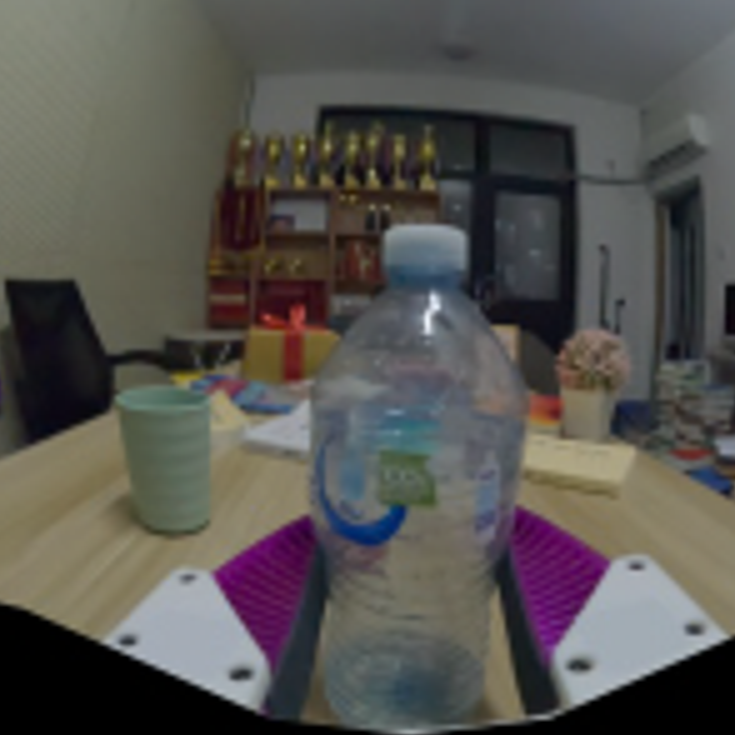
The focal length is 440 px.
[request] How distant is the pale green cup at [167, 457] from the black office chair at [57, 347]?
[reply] Approximately 1.45 m.
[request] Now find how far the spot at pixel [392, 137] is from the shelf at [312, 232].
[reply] Approximately 1.06 m.
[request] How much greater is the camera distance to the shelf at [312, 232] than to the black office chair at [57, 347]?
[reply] Approximately 2.05 m.
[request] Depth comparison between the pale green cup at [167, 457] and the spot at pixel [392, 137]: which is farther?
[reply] The spot at pixel [392, 137].
